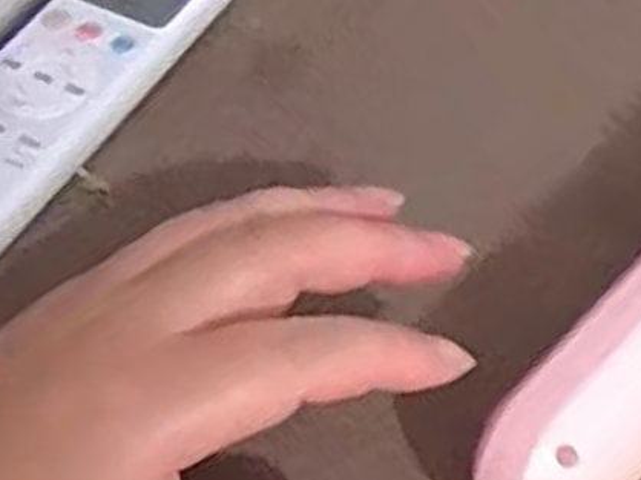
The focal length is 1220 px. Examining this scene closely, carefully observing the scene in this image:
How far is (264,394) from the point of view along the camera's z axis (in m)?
0.249

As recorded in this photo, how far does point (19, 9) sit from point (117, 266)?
0.147 m

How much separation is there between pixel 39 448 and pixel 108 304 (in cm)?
3.7

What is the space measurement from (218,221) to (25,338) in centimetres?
5.1

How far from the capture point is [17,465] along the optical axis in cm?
24.8

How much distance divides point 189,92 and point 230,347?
0.476 feet

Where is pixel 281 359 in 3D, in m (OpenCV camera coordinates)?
(-0.008, 0.025, 0.252)

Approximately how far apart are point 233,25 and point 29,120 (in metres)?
0.077

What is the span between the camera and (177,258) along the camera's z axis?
27.2cm

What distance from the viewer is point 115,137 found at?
370 mm

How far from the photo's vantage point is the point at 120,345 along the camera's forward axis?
255mm

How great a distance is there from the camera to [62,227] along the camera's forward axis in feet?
1.150

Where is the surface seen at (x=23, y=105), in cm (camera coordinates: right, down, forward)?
(-8.8, -4.0, 36.2)

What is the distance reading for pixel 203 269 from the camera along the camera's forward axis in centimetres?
26.7

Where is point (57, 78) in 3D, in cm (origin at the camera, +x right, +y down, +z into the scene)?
(-7.9, -4.8, 36.7)

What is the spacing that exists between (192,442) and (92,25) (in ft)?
0.588

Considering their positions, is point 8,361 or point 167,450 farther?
point 8,361

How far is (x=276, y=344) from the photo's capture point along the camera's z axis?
25.4 centimetres

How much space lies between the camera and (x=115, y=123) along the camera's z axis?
0.371 meters
